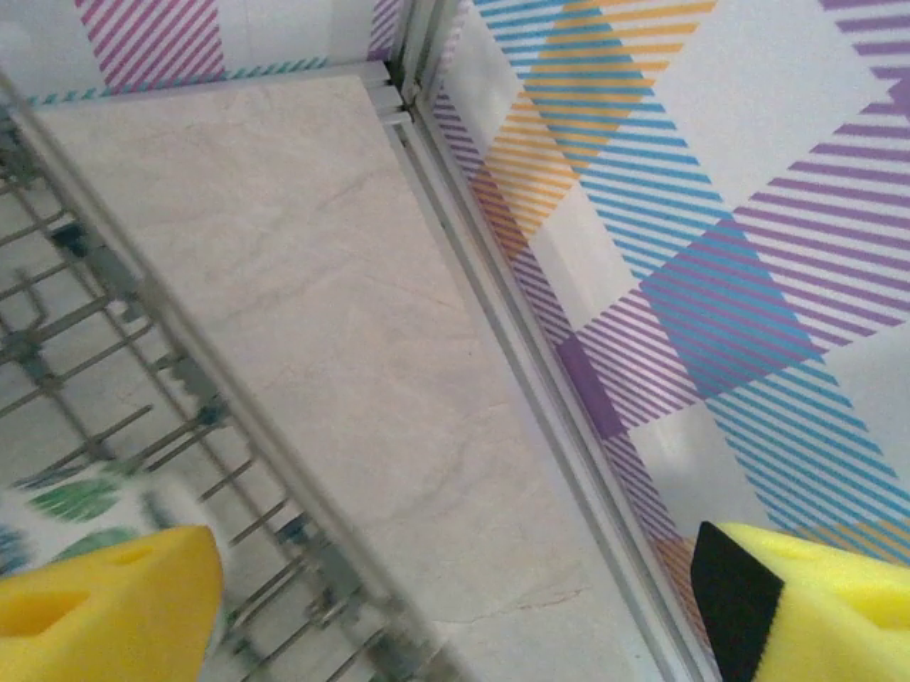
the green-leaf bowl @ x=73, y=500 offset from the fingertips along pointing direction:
8.9 centimeters
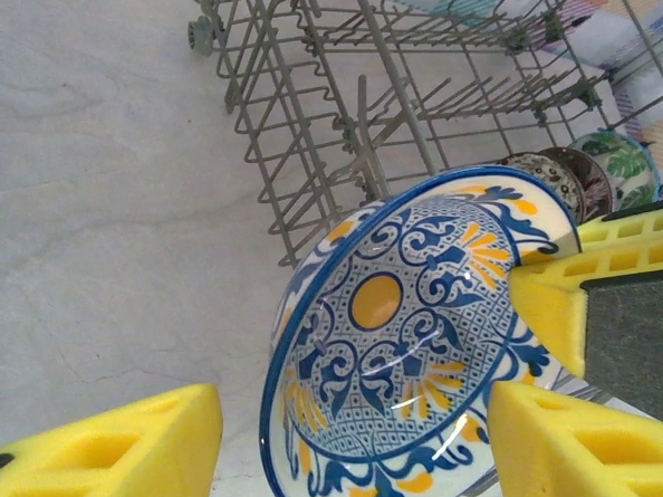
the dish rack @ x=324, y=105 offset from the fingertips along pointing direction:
42.9 centimeters
